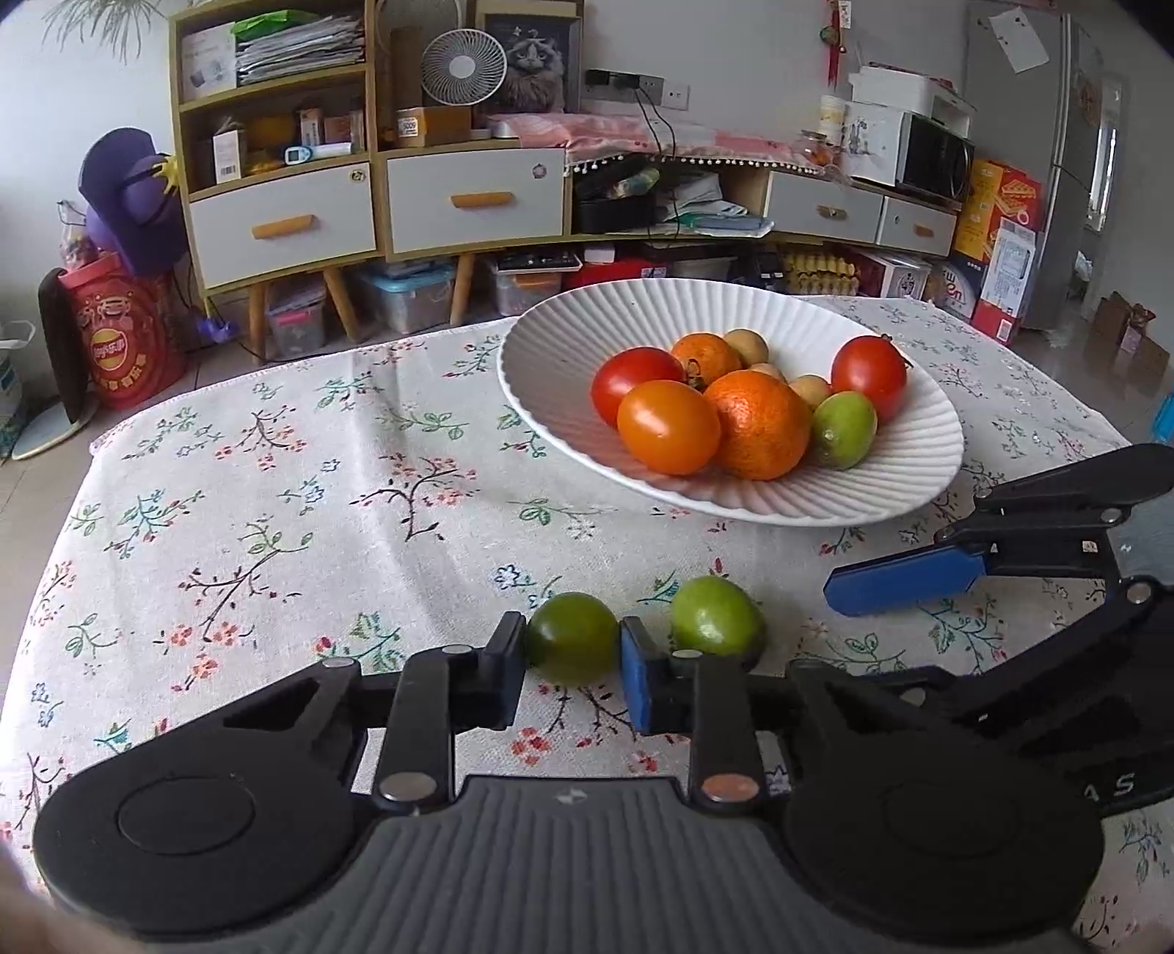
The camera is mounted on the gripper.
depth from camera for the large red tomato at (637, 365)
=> 20.0 centimeters
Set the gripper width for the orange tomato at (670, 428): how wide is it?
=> 3.4 centimeters
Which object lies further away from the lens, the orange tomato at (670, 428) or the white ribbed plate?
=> the white ribbed plate
